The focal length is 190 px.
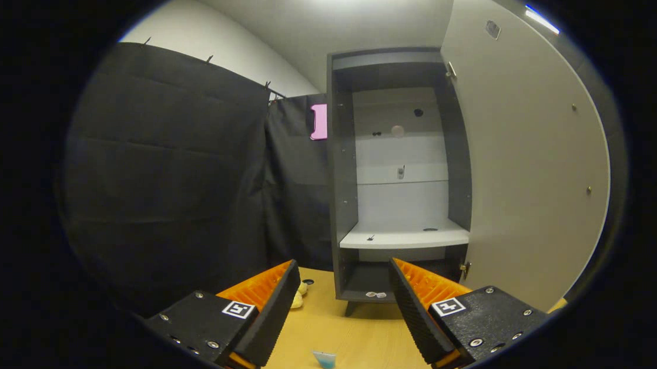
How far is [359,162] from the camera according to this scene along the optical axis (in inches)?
28.17

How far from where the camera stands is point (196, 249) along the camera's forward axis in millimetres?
689

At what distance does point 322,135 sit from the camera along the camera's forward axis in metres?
1.19

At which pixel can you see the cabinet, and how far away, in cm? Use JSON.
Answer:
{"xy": [341, 168], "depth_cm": 51.6}

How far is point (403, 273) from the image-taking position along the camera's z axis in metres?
0.11

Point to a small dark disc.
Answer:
[308, 282]

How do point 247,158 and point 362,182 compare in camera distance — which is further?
point 247,158

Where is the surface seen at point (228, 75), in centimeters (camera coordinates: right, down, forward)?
(-66.9, -79.3, 93.0)

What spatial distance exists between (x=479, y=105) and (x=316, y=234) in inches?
37.61

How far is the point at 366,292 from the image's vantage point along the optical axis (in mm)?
454

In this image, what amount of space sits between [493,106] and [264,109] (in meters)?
1.38

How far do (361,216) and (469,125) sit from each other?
0.51 metres

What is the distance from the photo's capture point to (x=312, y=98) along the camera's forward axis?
4.292 ft

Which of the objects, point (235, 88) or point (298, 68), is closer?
point (235, 88)

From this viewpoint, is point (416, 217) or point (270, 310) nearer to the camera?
point (270, 310)

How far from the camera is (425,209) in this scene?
2.052 ft

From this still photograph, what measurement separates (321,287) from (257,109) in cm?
128.5

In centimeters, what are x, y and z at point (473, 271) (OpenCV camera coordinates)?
(31.2, 22.7, 29.2)

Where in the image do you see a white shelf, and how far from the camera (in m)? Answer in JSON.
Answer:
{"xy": [406, 237], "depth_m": 0.452}

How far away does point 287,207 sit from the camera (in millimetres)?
1061
